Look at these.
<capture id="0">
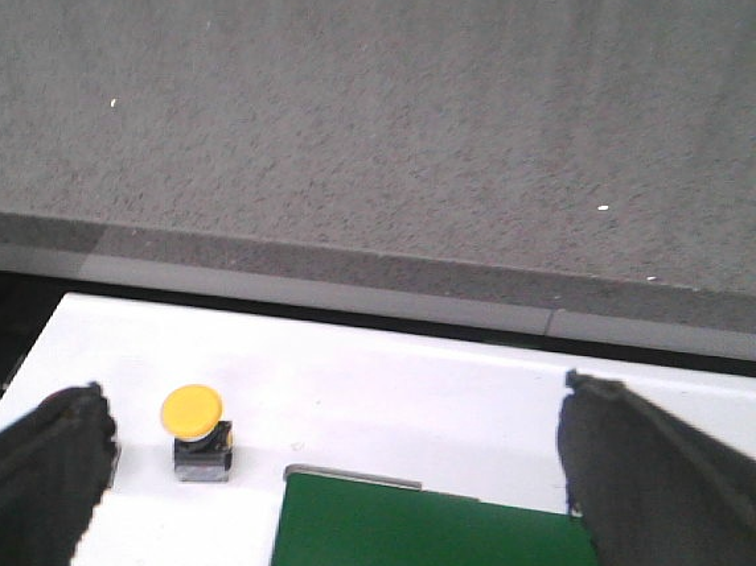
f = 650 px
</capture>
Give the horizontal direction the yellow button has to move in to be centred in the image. right
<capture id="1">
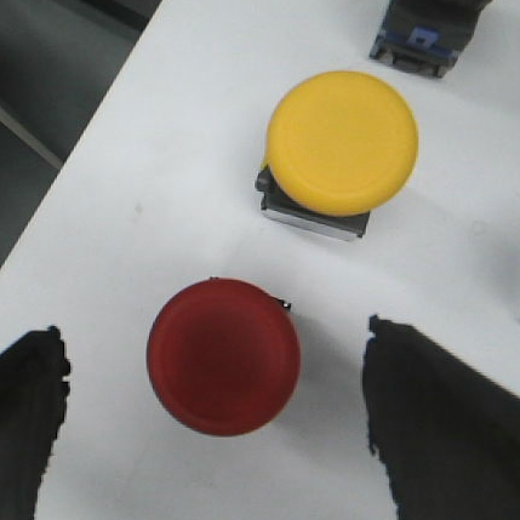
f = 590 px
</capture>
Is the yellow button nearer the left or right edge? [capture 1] right
